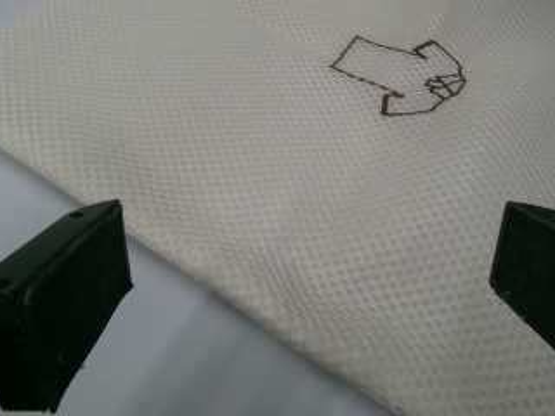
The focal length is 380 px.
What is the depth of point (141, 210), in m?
0.153
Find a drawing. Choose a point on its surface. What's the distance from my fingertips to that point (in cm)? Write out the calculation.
Where the fingertips would meet: at (304, 214), depth ≈ 11.2 cm
Drawing: at (403, 78), depth ≈ 19.8 cm
Forward = object depth - fingertip depth = 19.8 - 11.2 = 8.6 cm
Right of the fingertips ≈ 6.0 cm
Down from the fingertips ≈ -7.0 cm
Straight-line distance = √(forward² + right² + down²) = √(8.6² + 6.0² + (-7.0)²) = 12.6 cm
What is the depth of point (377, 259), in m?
0.154
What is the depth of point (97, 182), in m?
0.157
